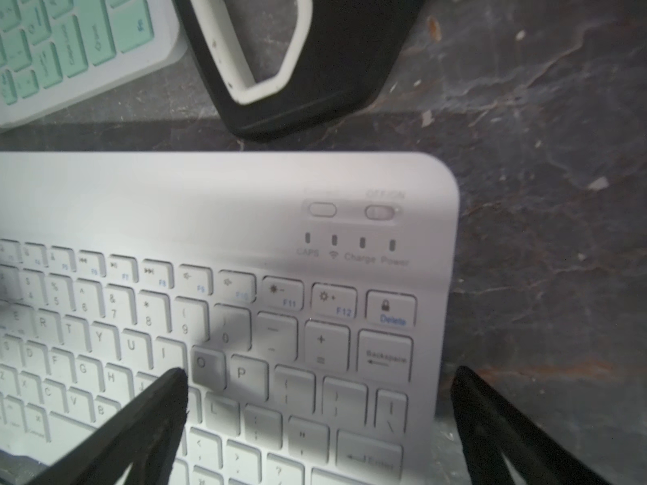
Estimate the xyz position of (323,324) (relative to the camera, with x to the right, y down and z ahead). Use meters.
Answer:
(0.000, 0.025, 0.088)

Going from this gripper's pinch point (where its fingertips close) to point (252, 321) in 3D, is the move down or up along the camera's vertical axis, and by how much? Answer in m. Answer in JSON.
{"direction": "up", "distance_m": 0.023}

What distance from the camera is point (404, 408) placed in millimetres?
87

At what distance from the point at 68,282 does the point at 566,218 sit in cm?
19.2

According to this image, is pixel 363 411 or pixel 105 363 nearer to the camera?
pixel 363 411

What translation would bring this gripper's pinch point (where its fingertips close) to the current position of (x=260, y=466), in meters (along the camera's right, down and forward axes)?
(-0.024, 0.032, 0.010)

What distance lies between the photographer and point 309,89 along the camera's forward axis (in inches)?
3.42

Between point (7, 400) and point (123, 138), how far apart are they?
0.151 metres

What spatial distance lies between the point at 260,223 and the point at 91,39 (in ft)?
0.394

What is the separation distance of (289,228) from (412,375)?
0.187ft

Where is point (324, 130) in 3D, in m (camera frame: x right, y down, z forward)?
(0.000, -0.039, 0.100)

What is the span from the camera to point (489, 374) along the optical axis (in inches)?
3.96

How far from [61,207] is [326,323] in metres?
0.118

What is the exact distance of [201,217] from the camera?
9.4 cm

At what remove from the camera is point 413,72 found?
90 millimetres

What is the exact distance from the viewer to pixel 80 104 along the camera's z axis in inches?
5.09

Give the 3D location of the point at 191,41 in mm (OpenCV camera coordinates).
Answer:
(-47, -67, 94)

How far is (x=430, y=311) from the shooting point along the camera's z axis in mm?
80

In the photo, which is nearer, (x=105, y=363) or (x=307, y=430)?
(x=307, y=430)

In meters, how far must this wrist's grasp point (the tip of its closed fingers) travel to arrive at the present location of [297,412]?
0.011

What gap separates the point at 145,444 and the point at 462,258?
4.43 inches

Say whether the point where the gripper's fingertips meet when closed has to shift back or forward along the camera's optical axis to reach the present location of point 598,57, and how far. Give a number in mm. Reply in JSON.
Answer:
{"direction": "back", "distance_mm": 18}

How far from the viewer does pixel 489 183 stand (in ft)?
0.297

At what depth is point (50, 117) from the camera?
135 millimetres
